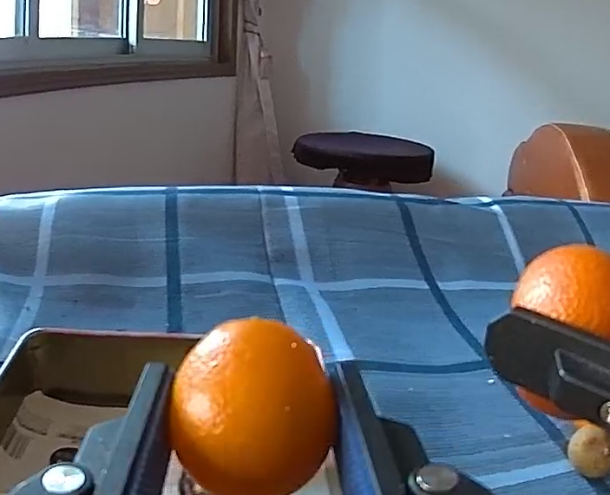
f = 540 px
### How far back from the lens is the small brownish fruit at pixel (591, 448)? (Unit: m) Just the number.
0.226

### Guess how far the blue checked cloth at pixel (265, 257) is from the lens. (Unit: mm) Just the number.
417

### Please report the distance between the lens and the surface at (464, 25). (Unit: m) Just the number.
2.296

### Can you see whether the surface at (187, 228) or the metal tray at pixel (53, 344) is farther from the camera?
surface at (187, 228)

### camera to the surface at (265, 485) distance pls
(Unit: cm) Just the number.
9.5

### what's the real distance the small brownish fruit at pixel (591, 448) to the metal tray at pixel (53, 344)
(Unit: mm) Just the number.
279

